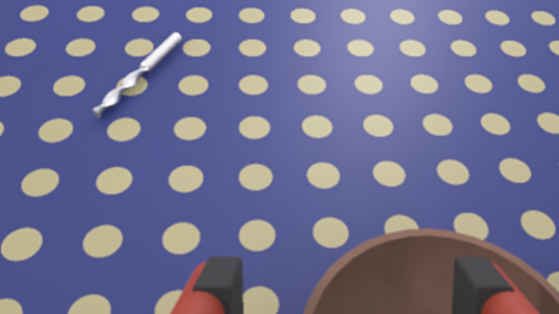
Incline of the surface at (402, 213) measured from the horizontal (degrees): 0
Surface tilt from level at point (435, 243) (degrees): 76
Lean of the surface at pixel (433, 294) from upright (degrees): 52
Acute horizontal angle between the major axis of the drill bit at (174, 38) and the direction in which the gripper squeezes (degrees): 66
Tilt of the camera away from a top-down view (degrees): 41
